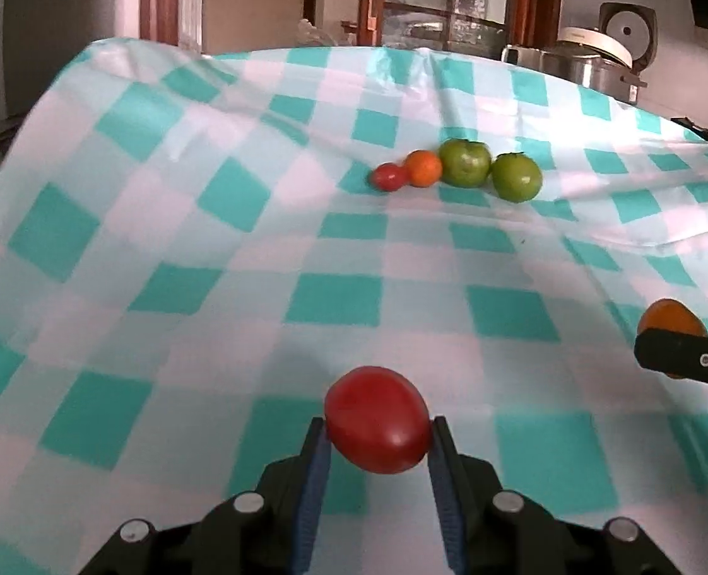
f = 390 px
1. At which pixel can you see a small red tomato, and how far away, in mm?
(389, 176), 412 mm
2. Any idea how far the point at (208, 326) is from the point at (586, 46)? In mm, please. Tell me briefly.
roughly 1219 mm
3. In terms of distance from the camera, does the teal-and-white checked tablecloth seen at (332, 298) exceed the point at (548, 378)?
Yep.
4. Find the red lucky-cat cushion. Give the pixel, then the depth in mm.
I don't see any red lucky-cat cushion in this image.
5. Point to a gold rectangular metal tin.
The camera can't see the gold rectangular metal tin from here.
